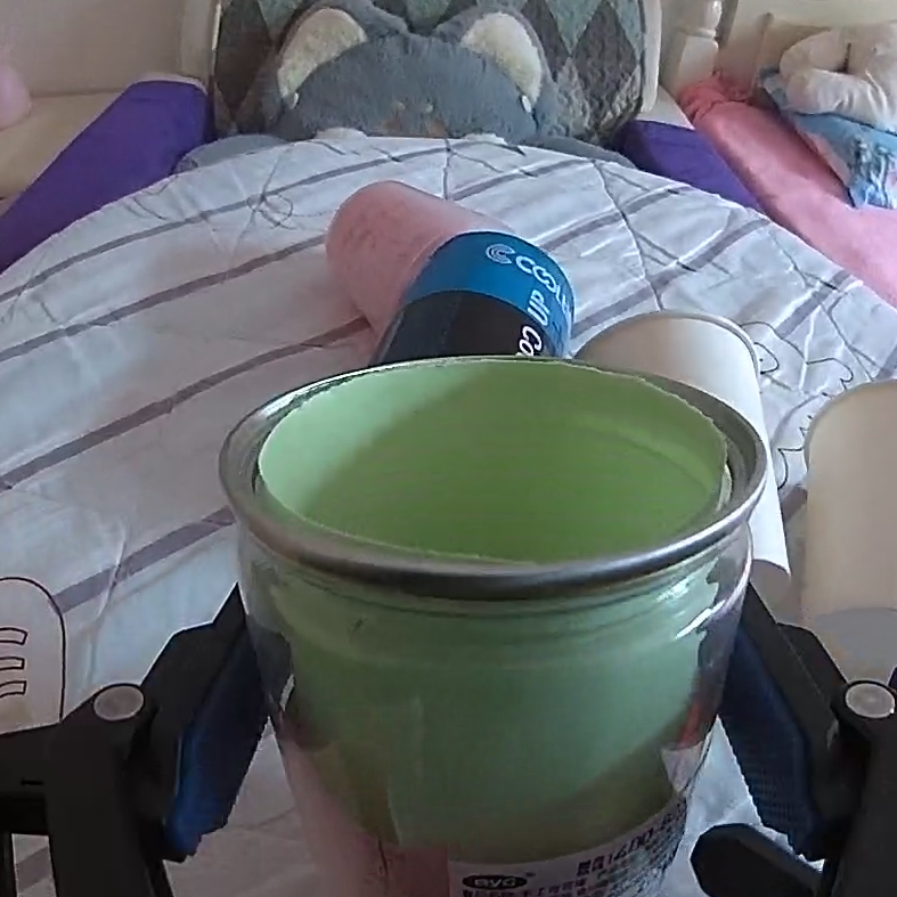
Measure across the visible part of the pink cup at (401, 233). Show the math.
Physical span ≈ 5.7 cm
Edges: (340, 285), (442, 199)
Span in the image = sqrt((442 - 340)^2 + (285 - 199)^2) = 133 px
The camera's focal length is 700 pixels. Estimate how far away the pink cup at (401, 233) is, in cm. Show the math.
Depth = focal length * physical span / span in the image = 700 * 5.7 / 133 = 30.0 cm
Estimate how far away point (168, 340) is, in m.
0.279
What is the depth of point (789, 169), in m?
0.976
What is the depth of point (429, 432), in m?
0.108
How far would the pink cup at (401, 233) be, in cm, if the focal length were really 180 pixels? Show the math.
Depth = focal length * physical span / span in the image = 180 * 5.7 / 133 = 7.7 cm
